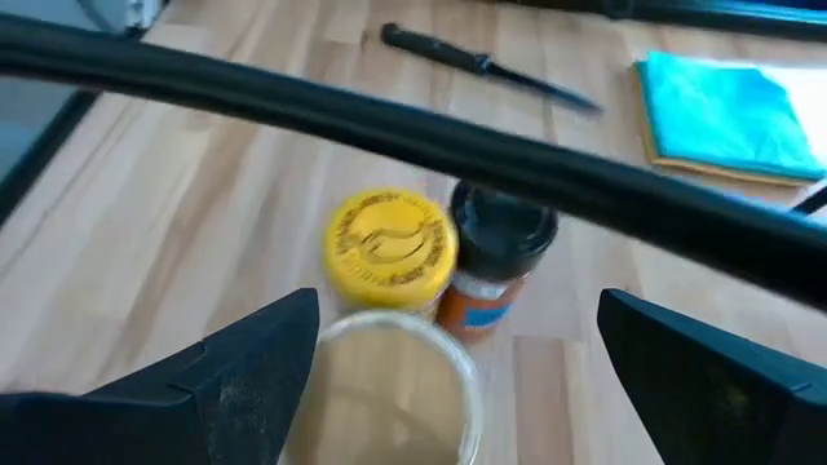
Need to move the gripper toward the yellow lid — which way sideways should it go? left
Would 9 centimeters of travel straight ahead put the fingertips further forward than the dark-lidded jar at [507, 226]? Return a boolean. true
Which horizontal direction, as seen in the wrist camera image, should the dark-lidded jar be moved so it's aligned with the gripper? left
